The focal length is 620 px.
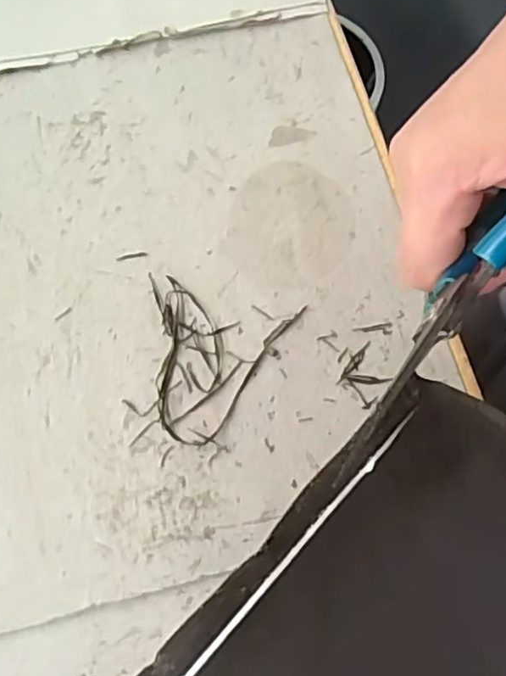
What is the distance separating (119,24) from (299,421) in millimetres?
261

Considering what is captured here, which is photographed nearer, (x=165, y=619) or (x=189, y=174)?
(x=165, y=619)

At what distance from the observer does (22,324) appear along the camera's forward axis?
1.026 feet

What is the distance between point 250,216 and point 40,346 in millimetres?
124

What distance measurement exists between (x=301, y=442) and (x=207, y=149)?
167 mm

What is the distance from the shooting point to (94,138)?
345 millimetres

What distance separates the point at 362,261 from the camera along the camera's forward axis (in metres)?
0.315

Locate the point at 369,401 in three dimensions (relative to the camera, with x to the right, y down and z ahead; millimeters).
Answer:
(55, 29, 295)

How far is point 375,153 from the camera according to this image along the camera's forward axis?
33.2cm

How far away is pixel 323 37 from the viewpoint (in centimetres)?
35.8

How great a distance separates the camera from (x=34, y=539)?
284 millimetres

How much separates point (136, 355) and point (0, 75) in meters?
0.194

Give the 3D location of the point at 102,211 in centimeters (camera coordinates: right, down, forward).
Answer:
(-8.0, -6.9, 33.1)

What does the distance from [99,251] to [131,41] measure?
13.9 cm

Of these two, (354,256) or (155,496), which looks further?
(354,256)

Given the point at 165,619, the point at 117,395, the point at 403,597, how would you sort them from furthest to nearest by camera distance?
the point at 117,395 → the point at 165,619 → the point at 403,597

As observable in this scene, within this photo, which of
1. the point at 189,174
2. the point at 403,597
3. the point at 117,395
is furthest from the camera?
the point at 189,174

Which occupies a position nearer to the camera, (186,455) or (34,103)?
(186,455)

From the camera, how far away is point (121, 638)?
0.885ft

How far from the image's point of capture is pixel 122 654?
0.268m

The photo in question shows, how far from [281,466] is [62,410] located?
0.106 meters

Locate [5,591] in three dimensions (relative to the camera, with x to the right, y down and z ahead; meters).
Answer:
(-0.103, 0.104, 0.278)

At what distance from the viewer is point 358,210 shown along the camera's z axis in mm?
323
